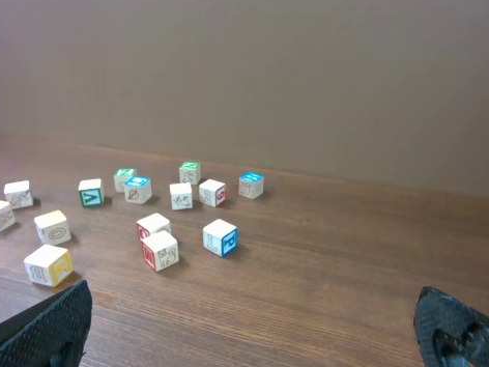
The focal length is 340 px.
**Could you estimate how far the blue-faced cube at [221, 232] is from the fingertips of the gripper?
A. 6 inches
B. 12 inches**
B

**In gripper-forward terms, how far away is the pale cube at [48, 262] from the tips?
A. 26 inches
B. 17 inches
C. 8 inches
D. 12 inches**
C

**Left/right offset of the pale cube at [48, 262] with respect to the end effector?
A. 8 inches to the left
B. 8 inches to the right**
A

